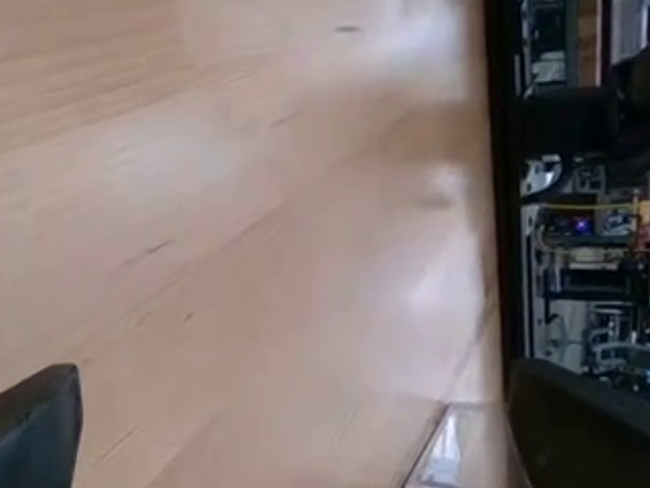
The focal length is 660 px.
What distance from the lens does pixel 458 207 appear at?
481mm

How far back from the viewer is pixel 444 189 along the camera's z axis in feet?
1.466

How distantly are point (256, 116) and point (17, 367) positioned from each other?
124 millimetres

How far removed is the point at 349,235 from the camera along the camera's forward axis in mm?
300

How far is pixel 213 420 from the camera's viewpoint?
20.0 centimetres

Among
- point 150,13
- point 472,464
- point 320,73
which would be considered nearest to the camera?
point 150,13

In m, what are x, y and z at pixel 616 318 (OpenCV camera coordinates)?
(1.815, 0.487, 4.457)

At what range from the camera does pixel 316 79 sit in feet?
0.881

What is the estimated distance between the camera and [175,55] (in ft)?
0.604

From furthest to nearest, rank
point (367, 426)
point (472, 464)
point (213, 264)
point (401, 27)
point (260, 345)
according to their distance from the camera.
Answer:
point (472, 464)
point (401, 27)
point (367, 426)
point (260, 345)
point (213, 264)

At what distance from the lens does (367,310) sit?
1.054ft

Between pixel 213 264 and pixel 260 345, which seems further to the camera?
pixel 260 345

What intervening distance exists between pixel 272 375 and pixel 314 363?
0.035 m

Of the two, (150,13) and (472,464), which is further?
(472,464)

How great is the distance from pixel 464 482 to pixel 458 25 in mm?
309

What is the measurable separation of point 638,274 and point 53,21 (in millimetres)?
4691

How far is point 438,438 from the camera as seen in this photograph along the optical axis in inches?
16.58

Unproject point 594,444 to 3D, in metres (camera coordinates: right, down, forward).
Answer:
(0.035, 0.027, 0.092)

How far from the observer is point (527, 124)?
56.7 centimetres

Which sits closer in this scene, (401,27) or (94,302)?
(94,302)

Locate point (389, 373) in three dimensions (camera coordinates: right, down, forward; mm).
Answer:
(33, 68, 349)

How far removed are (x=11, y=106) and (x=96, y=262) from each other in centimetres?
4.1

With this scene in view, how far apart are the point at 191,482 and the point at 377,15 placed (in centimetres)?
23.8
